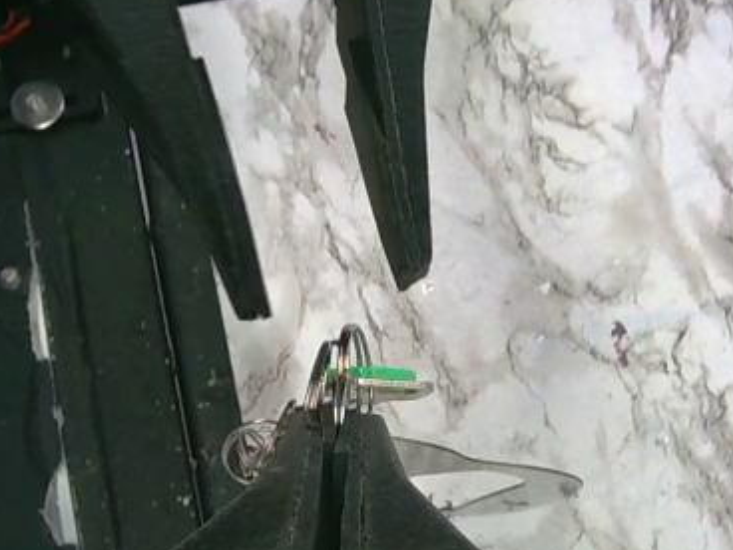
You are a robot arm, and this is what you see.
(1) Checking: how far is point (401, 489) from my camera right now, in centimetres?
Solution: That's 9.9 cm.
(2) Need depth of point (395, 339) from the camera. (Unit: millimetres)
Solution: About 421 mm.
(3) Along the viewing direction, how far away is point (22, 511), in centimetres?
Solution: Somewhere near 39.3 cm.
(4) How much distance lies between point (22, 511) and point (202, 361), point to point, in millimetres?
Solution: About 118 mm, straight-line.
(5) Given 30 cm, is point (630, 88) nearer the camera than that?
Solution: no
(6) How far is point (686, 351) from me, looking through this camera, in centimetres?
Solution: Close to 42.0 cm.
